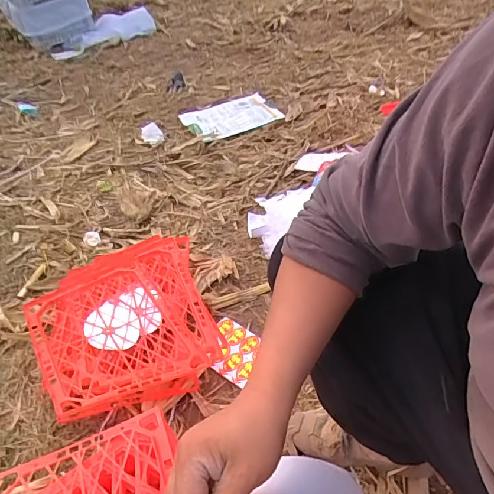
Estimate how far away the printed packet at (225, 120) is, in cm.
172.2
